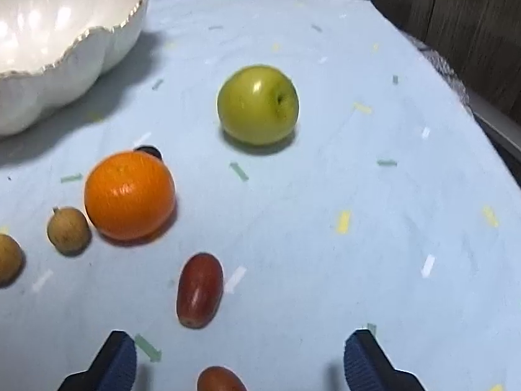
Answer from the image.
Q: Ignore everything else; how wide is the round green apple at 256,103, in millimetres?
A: 46 millimetres
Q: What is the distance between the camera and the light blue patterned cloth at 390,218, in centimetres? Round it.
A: 19 centimetres
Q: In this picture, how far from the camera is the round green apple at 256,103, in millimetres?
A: 200 millimetres
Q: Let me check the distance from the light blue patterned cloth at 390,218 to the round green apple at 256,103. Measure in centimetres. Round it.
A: 9 centimetres
